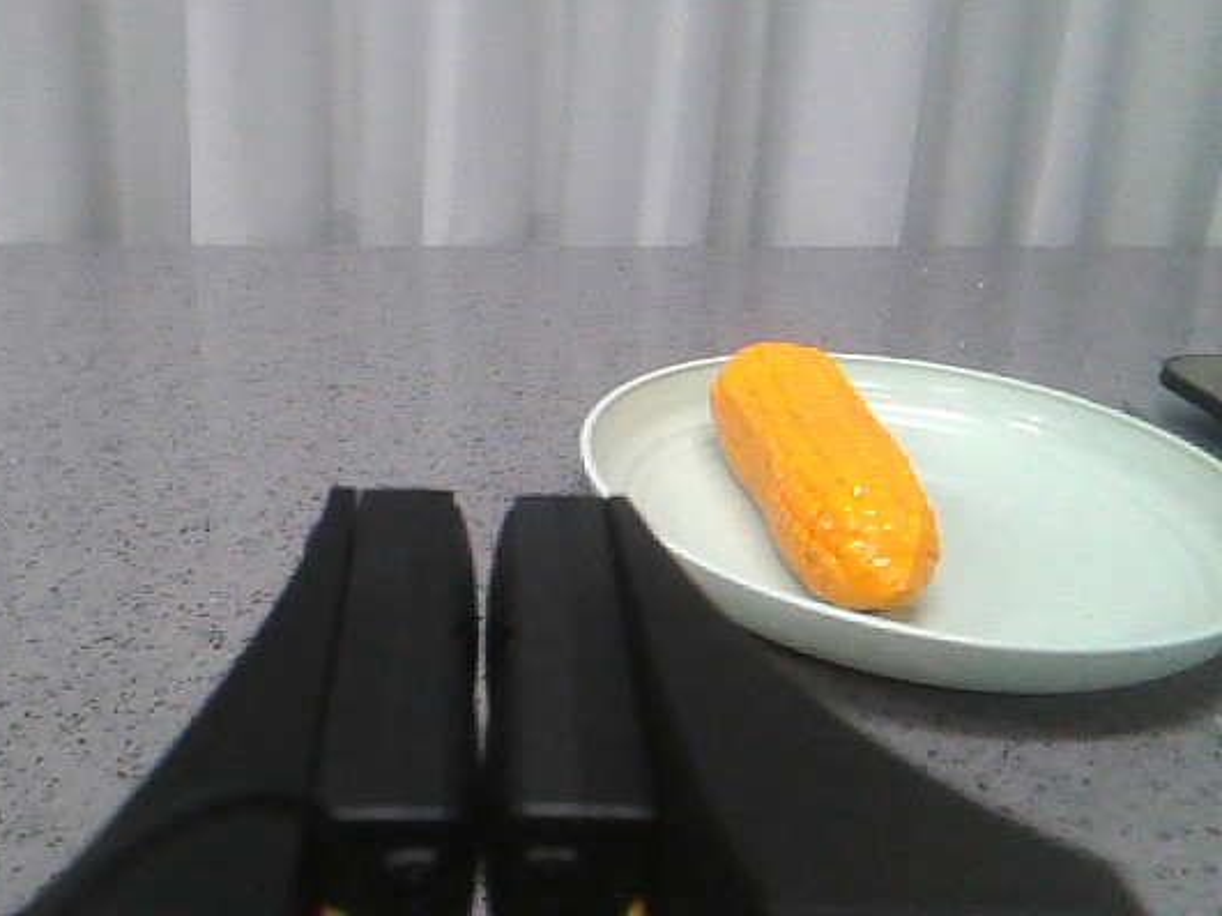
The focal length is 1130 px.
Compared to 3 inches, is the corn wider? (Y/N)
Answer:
N
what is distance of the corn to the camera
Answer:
Around 12.6 inches
